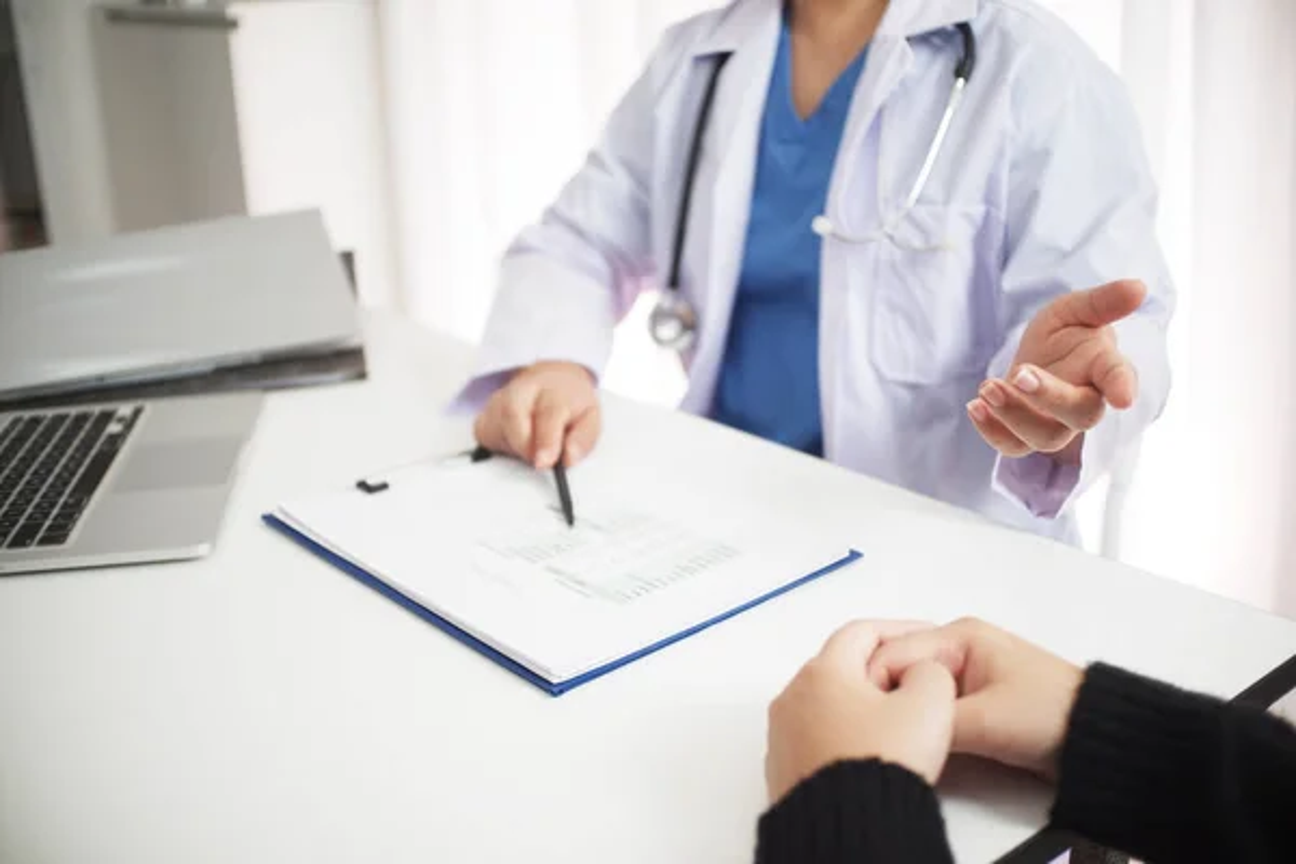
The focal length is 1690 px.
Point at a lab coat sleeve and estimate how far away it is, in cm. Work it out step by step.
Position in the image: (1074, 253)
Opposite edges: (1078, 63), (1078, 495)
Size in the image = 495 − 63 = 432 px
Actual size ≈ 32.5 cm
Depth = focal length × actual size / size in the image = 1690 × 32.5 / 432 = 127.1 cm
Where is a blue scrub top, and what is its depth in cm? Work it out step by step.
Position in the image: (785, 268)
Opposite edges: (763, 437), (785, 18)
Size in the image = √((785 − 763)² + (437 − 18)²) = 420 px
Actual size ≈ 35.7 cm
Depth = focal length × actual size / size in the image = 1690 × 35.7 / 420 = 143.7 cm
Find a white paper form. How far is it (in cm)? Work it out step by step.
Position in the image: (558, 567)
Opposite edges: (281, 515), (839, 558)
Size in the image = √((839 − 281)² + (558 − 515)²) = 560 px
Actual size ≈ 35.9 cm
Depth = focal length × actual size / size in the image = 1690 × 35.9 / 560 = 108.3 cm
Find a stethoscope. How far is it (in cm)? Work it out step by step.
Position in the image: (679, 307)
Opposite edges: (649, 316), (973, 65)
Size in the image = √((973 − 649)² + (316 − 65)²) = 410 px
Actual size ≈ 36.1 cm
Depth = focal length × actual size / size in the image = 1690 × 36.1 / 410 = 148.8 cm
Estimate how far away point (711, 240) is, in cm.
144.0
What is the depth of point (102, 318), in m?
1.483
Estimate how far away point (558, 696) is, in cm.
96.1
